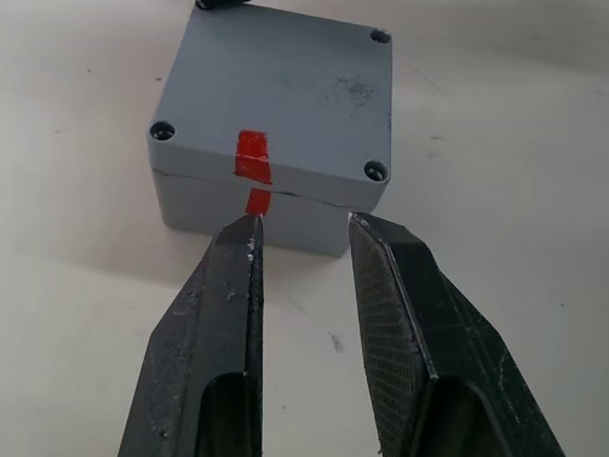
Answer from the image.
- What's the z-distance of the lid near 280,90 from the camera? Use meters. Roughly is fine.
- Roughly 0.16 meters
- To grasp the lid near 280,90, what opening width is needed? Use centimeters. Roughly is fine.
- Roughly 7 centimeters
